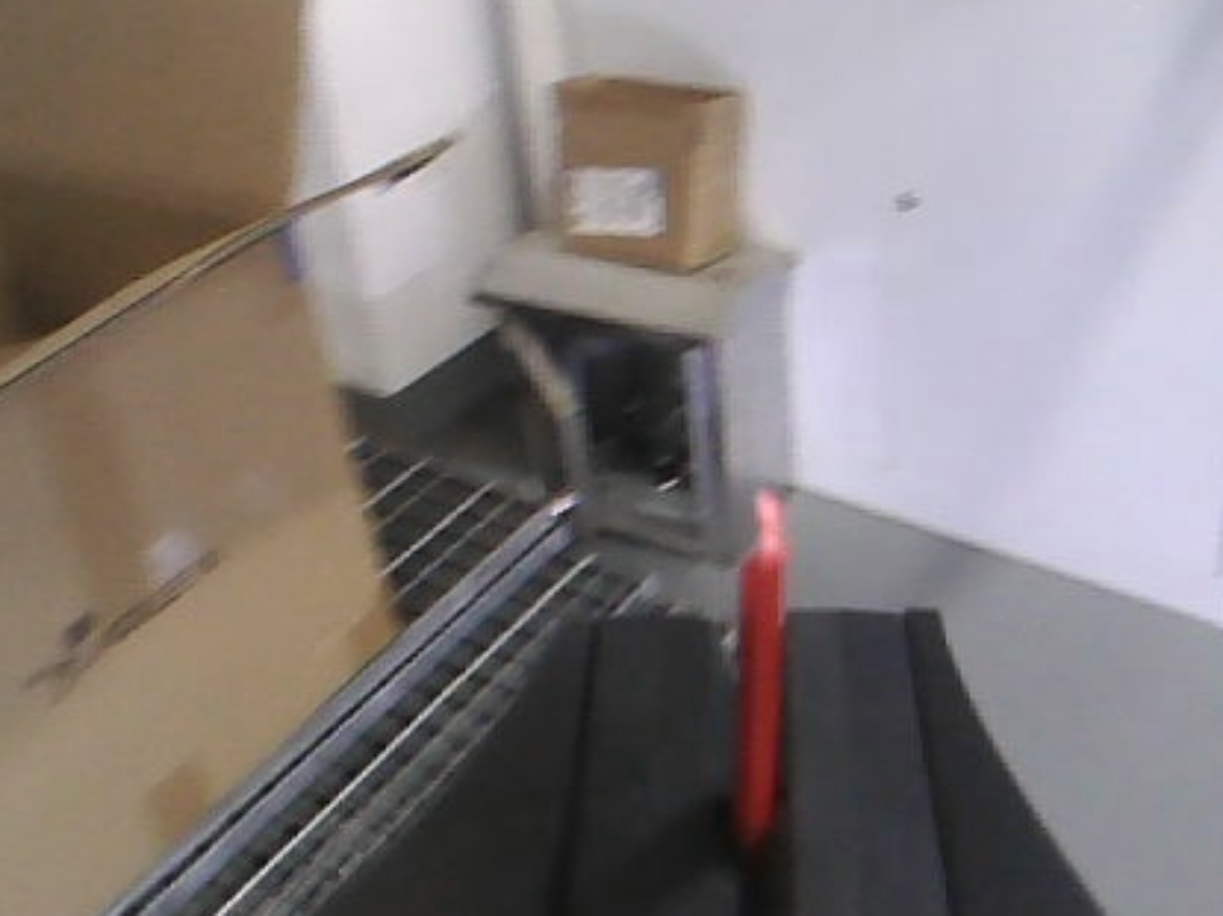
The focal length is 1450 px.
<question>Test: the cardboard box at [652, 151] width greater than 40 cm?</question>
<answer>no</answer>
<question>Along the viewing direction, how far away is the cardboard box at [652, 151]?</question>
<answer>63.2 in</answer>
